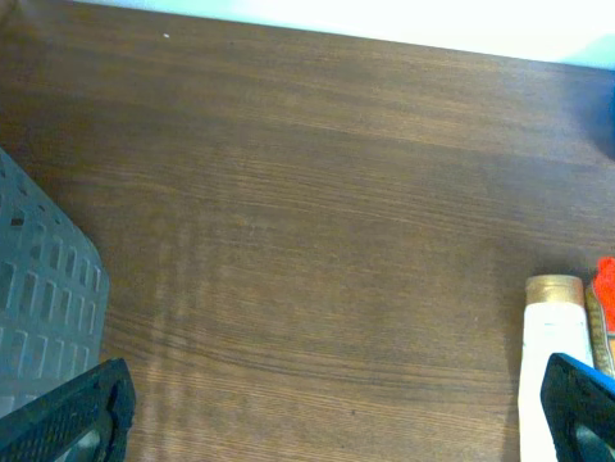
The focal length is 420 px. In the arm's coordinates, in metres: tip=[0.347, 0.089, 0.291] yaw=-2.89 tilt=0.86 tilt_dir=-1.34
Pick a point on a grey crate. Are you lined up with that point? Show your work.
Grey crate: at (19, 280)
Where the gripper would land, going straight down: (333, 401)
Offset right in the picture ≈ -0.203 m
Offset up in the picture ≈ 0.067 m
Picture right, in the arm's axes = (cos(yaw), sin(yaw)) = (cos(-2.89), sin(-2.89)) = (-0.969, -0.249)
Picture up, in the arm's axes = (-sin(yaw), cos(yaw)) = (0.249, -0.969)
Move = offset right * picture right + offset up * picture up = -0.203 * (-0.969, -0.249) + 0.067 * (0.249, -0.969) = (0.213, -0.014) m
Goal = tip + move = (0.347, 0.089) + (0.213, -0.014) = (0.560, 0.075) m
Length of the move = sqrt(0.213^2 + (-0.014)^2) = 0.213 m
Lined up (within 0.02 m)? 0.213 >= 0.02, so no
